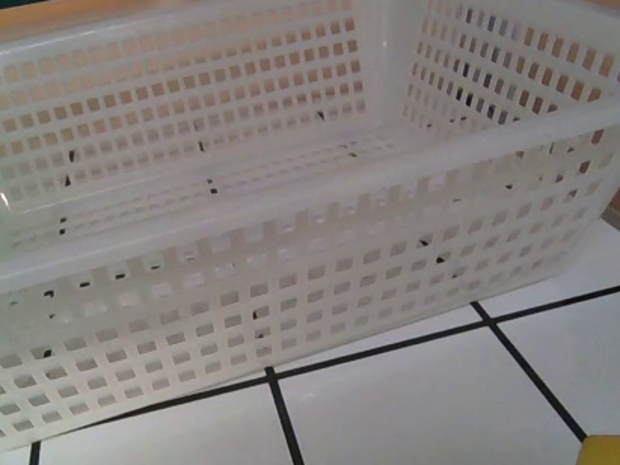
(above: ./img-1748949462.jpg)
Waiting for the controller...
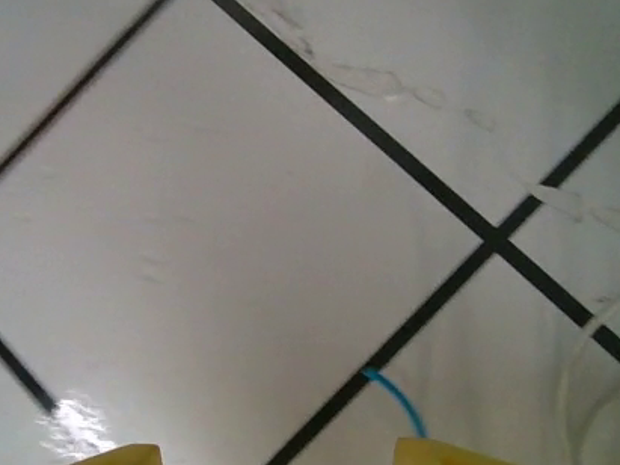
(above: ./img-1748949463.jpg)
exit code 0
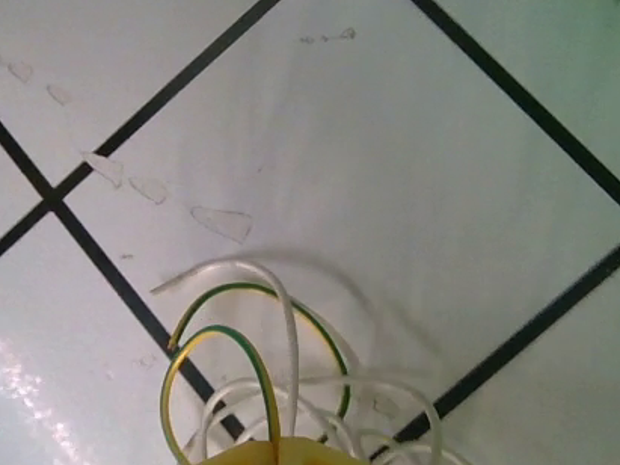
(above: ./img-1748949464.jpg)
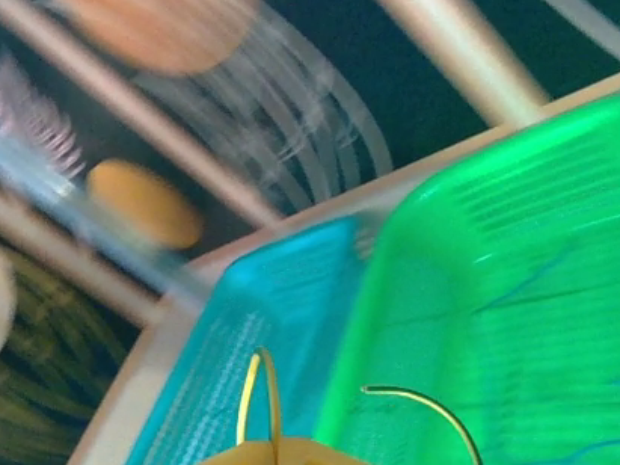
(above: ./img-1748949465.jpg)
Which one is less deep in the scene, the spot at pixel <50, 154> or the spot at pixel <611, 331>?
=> Going with the spot at pixel <611, 331>.
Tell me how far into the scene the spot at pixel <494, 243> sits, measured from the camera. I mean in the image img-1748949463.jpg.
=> 13.6 centimeters or so.
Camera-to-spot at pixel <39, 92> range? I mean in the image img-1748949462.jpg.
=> Approximately 35.7 centimeters.
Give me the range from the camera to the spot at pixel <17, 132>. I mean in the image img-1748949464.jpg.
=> 15.1 centimeters.
